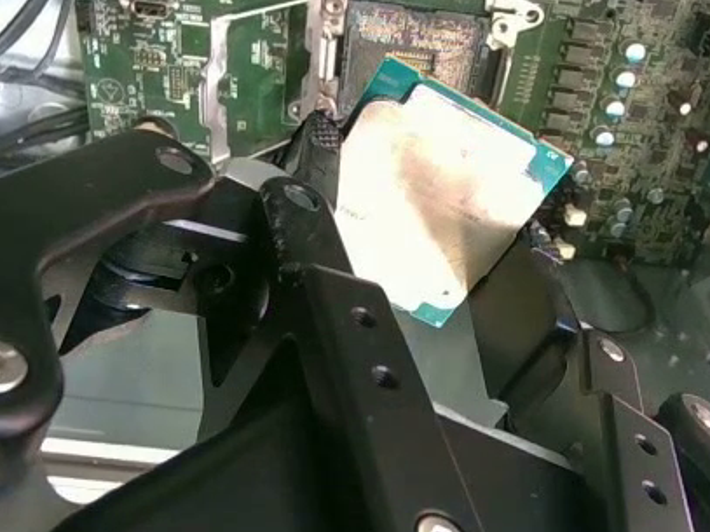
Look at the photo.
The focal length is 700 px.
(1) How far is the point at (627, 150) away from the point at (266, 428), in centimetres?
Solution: Approximately 28.6 centimetres.
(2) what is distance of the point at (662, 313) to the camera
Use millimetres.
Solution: Maybe 325 millimetres.
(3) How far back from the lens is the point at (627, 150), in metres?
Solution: About 0.317 metres from the camera.
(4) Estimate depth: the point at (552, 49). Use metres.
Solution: Approximately 0.289 metres.
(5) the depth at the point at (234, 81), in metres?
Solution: Around 0.306 metres.
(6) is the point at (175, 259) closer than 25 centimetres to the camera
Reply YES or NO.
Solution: YES
